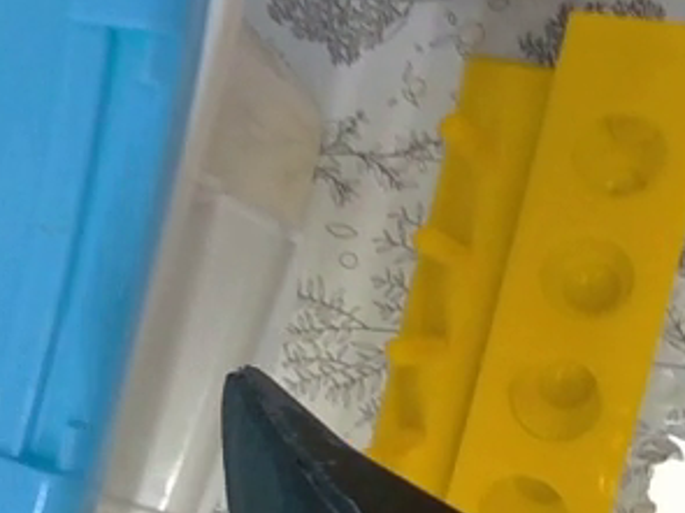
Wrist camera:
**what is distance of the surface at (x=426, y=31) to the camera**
38.0 centimetres, roughly.

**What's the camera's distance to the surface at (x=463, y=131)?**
It's roughly 36.0 centimetres from the lens.

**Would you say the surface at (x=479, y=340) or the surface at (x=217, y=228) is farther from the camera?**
The surface at (x=479, y=340) sits farther back.

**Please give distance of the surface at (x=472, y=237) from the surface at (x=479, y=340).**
Around 3.5 centimetres, point to point.

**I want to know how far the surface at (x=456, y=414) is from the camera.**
Estimated at 35.5 centimetres.

